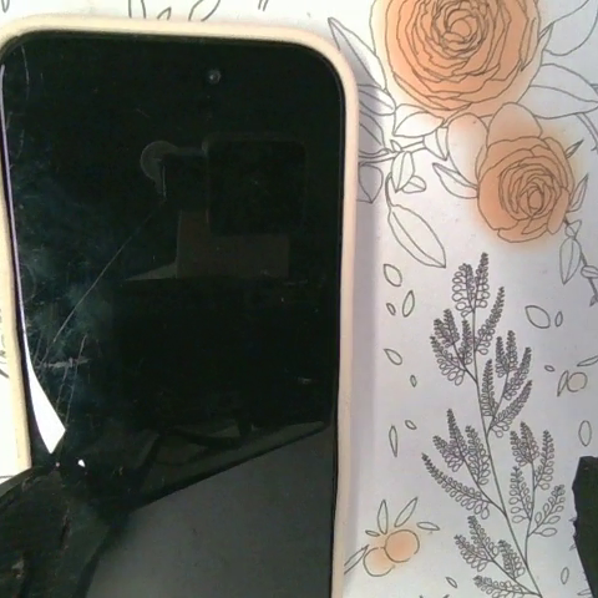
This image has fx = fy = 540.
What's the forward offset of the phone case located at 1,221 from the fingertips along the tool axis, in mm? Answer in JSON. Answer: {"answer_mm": 41}
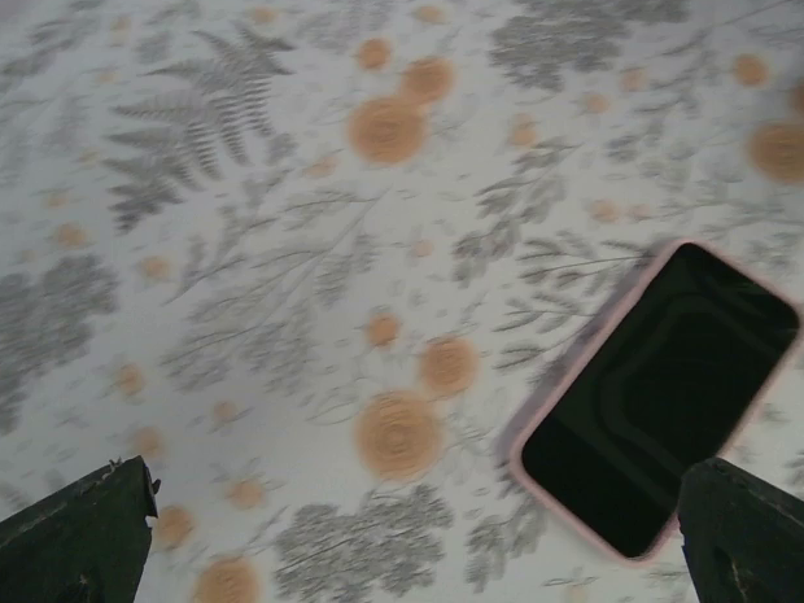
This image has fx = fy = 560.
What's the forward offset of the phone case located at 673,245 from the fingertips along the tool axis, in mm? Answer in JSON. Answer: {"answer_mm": 195}
